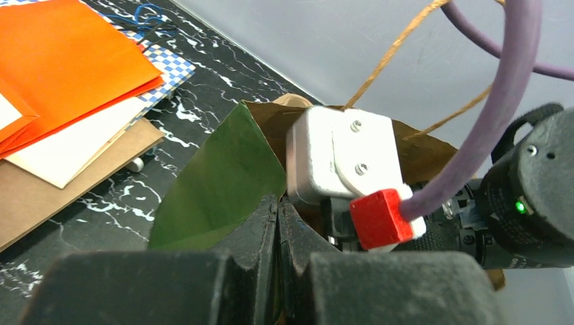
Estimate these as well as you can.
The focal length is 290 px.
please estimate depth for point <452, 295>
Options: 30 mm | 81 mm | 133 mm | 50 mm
30 mm
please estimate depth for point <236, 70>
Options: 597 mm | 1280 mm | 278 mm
597 mm
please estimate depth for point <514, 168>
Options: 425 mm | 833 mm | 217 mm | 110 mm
110 mm
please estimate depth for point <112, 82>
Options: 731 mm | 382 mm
382 mm
